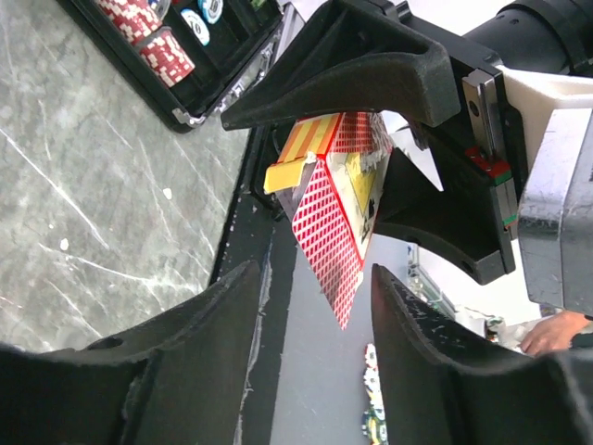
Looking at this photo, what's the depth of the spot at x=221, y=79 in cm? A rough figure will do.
43 cm.

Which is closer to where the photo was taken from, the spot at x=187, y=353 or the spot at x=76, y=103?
The spot at x=187, y=353.

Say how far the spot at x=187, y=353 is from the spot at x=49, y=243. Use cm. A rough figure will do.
27 cm.

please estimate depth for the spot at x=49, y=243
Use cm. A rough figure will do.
30 cm.

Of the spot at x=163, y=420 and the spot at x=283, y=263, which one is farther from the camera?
The spot at x=283, y=263.

